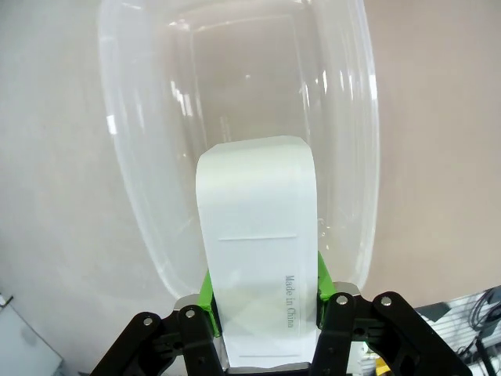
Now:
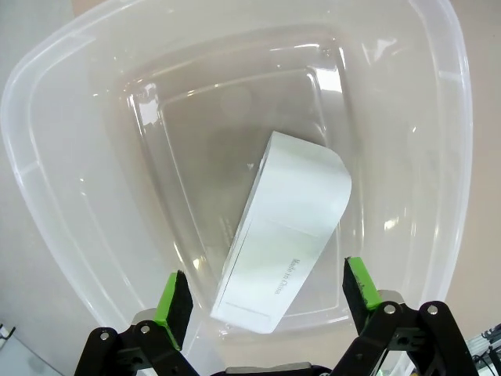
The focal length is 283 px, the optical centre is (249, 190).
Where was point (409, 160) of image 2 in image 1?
[365, 84]
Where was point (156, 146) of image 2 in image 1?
[183, 61]
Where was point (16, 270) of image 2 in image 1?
[41, 183]
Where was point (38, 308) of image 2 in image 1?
[51, 224]
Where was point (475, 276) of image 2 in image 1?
[445, 213]
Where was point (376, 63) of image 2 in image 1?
[337, 13]
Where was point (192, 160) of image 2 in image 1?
[207, 72]
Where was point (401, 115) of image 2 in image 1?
[357, 49]
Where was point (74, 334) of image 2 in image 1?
[79, 252]
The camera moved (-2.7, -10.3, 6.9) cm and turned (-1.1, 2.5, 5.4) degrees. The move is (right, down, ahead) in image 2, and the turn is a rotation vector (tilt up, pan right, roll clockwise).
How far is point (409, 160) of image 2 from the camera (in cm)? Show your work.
Same point in image 1: (365, 84)
Lens distortion: too large to triangulate
Depth by eye: about 19.7 cm
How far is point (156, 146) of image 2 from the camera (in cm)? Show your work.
Same point in image 1: (183, 61)
Lens distortion: too large to triangulate
Depth by eye: about 20.2 cm
